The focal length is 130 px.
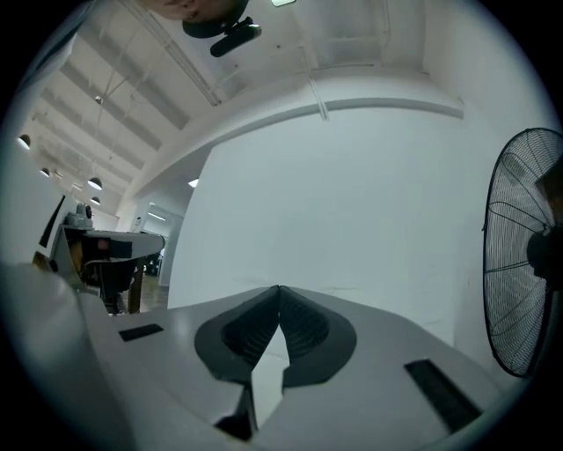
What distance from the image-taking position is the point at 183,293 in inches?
24.88

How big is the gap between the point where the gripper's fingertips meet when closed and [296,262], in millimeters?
400

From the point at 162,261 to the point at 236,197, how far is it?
470.8 cm

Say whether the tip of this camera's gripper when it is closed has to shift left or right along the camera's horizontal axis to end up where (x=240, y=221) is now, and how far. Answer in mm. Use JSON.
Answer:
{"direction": "left", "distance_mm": 199}

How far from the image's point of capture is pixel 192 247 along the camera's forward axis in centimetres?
73.3

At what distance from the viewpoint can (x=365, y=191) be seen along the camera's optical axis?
48.7 cm

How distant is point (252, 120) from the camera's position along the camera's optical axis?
0.98 m

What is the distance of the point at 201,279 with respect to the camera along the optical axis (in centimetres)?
62.0

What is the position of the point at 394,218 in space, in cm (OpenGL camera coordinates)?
(42.7, 1.5, -41.0)

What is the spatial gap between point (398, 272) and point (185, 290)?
103.6 cm

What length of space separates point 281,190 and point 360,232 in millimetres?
394

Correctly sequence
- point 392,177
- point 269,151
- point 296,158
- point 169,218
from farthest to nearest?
point 169,218 → point 269,151 → point 296,158 → point 392,177

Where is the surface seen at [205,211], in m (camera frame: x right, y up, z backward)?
(-0.497, 0.068, -0.804)

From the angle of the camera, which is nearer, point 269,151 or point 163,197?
point 269,151

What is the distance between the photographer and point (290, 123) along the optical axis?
0.85 metres

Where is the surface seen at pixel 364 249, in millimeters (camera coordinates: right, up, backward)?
(295, -97, -417)

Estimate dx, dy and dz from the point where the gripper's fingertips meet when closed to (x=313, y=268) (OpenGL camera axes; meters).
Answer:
(0.126, -0.114, -0.353)

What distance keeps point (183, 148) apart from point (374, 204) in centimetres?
234.5

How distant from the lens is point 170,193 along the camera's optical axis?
3.25 metres

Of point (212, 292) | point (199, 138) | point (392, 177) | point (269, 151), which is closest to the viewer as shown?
point (392, 177)

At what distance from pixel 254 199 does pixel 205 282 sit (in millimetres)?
508

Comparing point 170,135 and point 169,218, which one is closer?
point 170,135

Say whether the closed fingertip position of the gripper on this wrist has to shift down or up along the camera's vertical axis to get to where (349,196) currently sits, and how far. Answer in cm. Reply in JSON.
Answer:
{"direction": "up", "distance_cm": 15.7}

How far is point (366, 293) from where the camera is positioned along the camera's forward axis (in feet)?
1.19

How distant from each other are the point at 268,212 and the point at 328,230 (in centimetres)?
28.1

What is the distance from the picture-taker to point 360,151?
0.56 metres

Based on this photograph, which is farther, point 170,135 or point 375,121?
point 170,135
